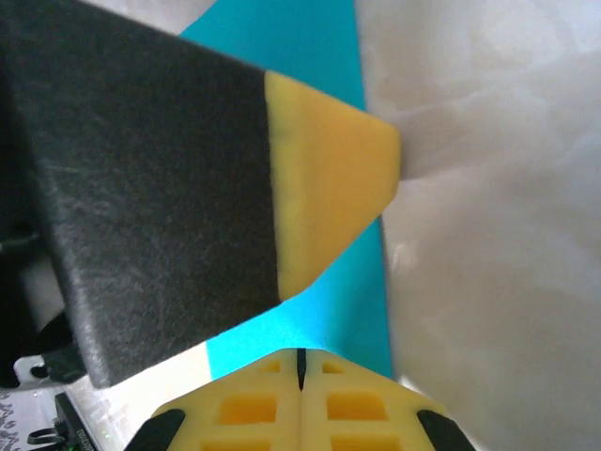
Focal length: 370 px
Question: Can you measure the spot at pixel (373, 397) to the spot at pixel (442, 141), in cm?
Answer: Approximately 5.4 centimetres

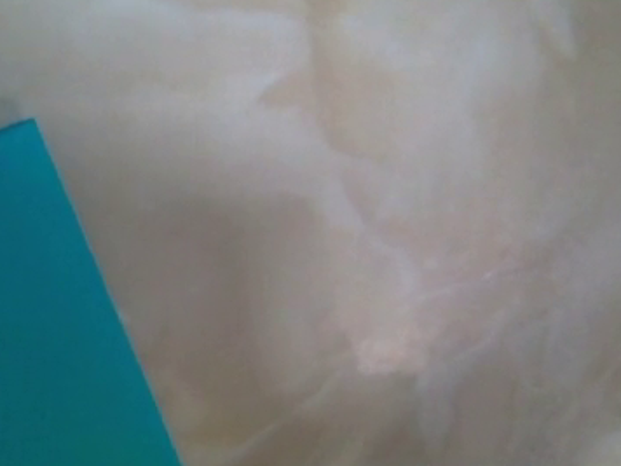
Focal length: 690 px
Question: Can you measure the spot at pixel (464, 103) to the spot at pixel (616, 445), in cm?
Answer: Approximately 10.7 centimetres

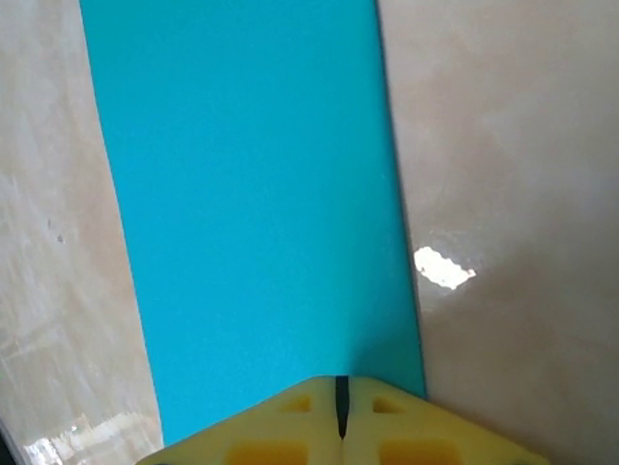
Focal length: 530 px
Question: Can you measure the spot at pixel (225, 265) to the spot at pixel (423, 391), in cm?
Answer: Approximately 5.1 centimetres

